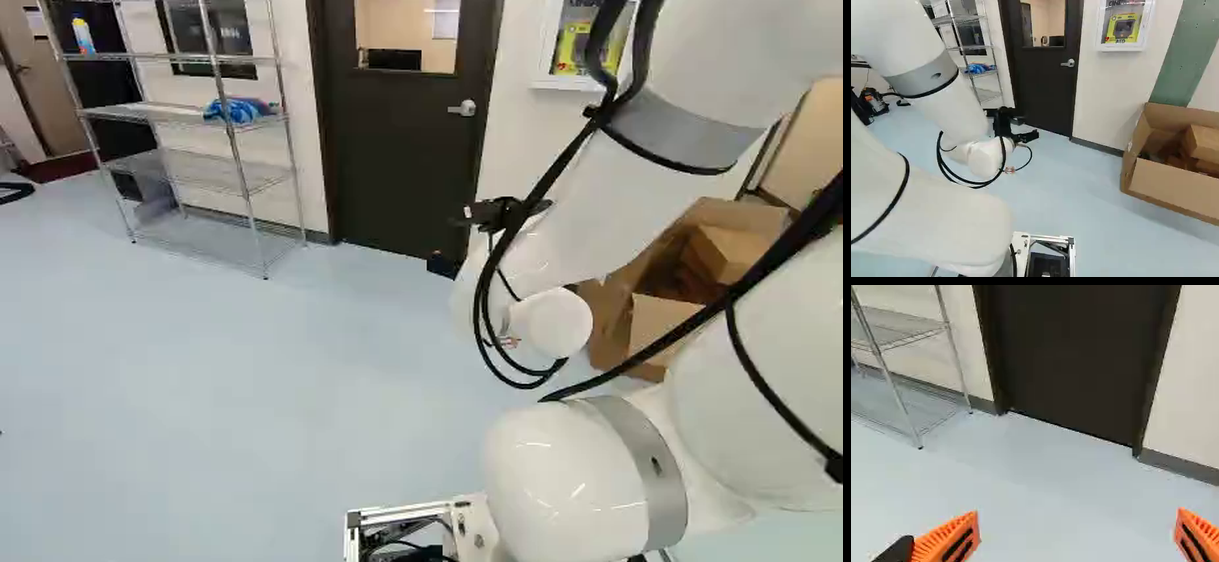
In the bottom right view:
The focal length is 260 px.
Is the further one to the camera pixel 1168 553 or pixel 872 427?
pixel 872 427

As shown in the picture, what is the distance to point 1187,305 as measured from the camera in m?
0.95

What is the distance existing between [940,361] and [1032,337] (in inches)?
28.44

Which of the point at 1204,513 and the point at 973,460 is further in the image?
the point at 973,460

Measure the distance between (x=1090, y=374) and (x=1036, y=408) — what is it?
1.520 ft

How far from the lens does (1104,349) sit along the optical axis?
4.227 feet

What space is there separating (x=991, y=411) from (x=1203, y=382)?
1.29 metres

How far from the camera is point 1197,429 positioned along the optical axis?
1.11m

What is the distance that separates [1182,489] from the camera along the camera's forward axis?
1.16 m

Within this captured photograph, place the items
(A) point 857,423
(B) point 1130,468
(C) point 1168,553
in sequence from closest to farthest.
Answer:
(C) point 1168,553
(B) point 1130,468
(A) point 857,423

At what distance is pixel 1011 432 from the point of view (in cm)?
167.1

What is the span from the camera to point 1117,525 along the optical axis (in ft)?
3.39

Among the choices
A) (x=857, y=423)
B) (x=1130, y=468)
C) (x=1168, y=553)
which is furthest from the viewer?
(x=857, y=423)

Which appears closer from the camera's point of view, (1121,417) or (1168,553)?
(1168,553)

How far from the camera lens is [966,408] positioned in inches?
75.43

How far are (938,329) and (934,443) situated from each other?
618 mm

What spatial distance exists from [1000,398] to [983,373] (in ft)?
0.58

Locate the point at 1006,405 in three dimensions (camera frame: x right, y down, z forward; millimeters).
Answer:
(-184, -113, 1862)

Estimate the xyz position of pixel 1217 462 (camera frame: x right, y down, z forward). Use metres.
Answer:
(0.857, 0.176, 1.122)

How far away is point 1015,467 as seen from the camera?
1.38 m

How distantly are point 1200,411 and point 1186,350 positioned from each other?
0.881 ft

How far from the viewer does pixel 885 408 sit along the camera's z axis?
193.4 cm

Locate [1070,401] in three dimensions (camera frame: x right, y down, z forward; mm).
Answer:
(212, -126, 1551)
